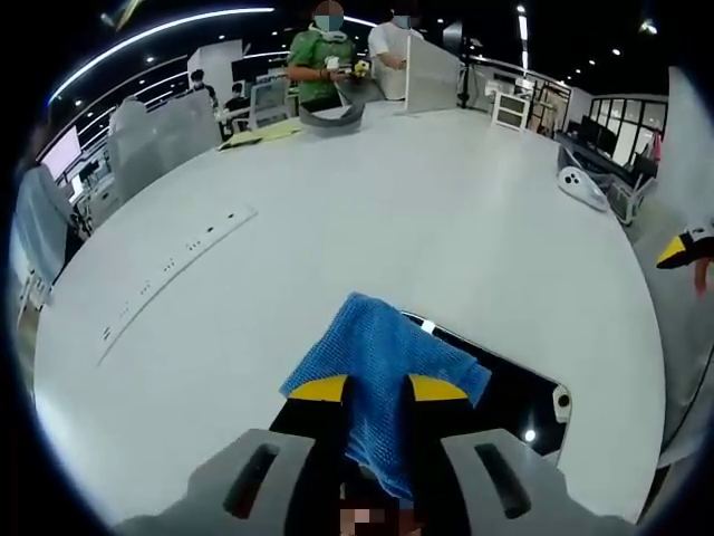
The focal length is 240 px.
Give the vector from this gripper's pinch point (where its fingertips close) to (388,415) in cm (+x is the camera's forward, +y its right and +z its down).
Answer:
(-2.0, 1.2, 2.2)

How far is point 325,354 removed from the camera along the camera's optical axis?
121 millimetres

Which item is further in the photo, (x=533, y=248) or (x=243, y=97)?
(x=243, y=97)

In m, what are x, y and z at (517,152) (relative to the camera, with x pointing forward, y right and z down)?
(0.522, 0.427, -0.351)

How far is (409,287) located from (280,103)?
2.914 meters

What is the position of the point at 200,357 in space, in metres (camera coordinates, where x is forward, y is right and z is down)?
(0.143, -0.134, 0.067)

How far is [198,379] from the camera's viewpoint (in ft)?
0.429

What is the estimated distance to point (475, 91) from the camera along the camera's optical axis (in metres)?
1.323

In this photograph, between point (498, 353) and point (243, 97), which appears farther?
point (243, 97)

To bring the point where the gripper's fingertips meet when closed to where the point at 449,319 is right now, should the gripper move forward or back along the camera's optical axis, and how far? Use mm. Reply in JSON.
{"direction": "forward", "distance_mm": 46}

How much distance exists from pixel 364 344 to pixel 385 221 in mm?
161

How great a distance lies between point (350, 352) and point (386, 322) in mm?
28

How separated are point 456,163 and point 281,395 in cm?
44.9

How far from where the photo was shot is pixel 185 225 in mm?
274

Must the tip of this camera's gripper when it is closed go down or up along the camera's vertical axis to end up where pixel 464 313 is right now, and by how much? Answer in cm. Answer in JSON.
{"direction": "up", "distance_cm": 1.9}

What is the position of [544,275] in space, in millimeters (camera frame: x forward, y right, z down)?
(199, 184, 2)

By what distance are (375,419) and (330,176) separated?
331 millimetres

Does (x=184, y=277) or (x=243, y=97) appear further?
(x=243, y=97)

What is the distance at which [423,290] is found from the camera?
0.189 metres

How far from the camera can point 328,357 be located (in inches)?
4.74

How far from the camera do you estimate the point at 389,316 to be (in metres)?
0.141

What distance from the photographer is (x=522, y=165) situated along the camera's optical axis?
438 millimetres

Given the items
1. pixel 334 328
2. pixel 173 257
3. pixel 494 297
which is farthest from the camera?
pixel 173 257

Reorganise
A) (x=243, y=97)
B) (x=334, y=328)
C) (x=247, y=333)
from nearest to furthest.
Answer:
(x=334, y=328) < (x=247, y=333) < (x=243, y=97)

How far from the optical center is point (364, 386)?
11.5cm

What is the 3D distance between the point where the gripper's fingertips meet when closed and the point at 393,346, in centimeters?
1.9

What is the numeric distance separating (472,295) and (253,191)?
33.5cm
